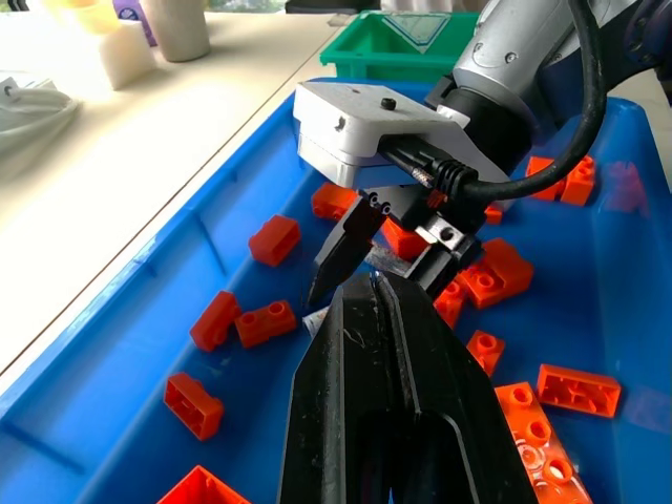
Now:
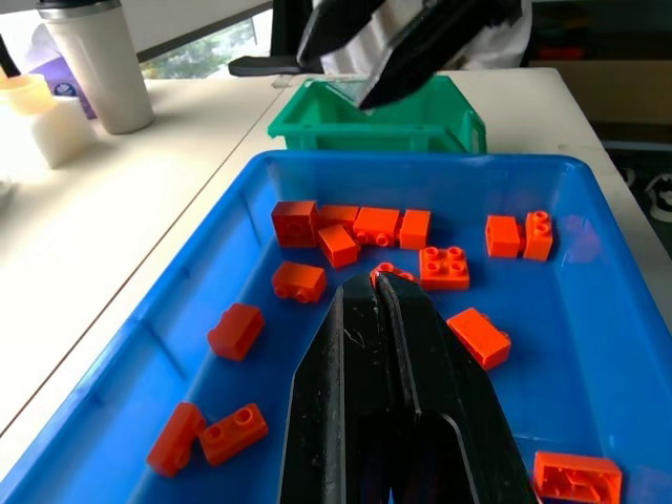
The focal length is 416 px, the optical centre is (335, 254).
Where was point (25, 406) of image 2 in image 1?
[88, 286]
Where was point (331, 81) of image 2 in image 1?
[387, 14]
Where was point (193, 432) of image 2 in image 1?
[230, 316]
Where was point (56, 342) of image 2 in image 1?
[114, 238]
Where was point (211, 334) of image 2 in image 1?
[251, 240]
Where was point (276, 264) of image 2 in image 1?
[317, 184]
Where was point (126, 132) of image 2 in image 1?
[183, 61]
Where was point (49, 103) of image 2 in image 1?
[114, 25]
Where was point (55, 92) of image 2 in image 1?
[119, 16]
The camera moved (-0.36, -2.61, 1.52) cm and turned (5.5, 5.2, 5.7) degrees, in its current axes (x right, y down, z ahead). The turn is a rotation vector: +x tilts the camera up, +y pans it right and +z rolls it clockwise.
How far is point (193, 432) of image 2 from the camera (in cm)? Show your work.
Same point in image 1: (230, 316)
Lens distortion: small
Corrected for the turn = (230, 316) rotated by (-5.5, -5.2, -5.7) degrees = (195, 372)
Disparity in y = 372 - 432 = -60 px
Pixels from centre = 372 - 254 = 118 px
Depth = (focal length × move down - pixels from centre × move ahead) / disparity = (416 × (-2.61) - 118 × 1.52) / (-60) = (-1085.76 - 179.36) / (-60) = -1265.12 / (-60) = 21.1 cm
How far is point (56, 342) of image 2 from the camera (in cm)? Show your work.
Same point in image 1: (114, 238)
Lens distortion: small
Corrected for the turn = (114, 238) rotated by (-5.5, -5.2, -5.7) degrees = (64, 303)
Disparity in y = 303 - 342 = -39 px
Pixels from centre = 303 - 254 = 49 px
Depth = (focal length × move down - pixels from centre × move ahead) / disparity = (416 × (-2.61) - 49 × 1.52) / (-39) = (-1085.76 - 74.48) / (-39) = -1160.24 / (-39) = 29.7 cm
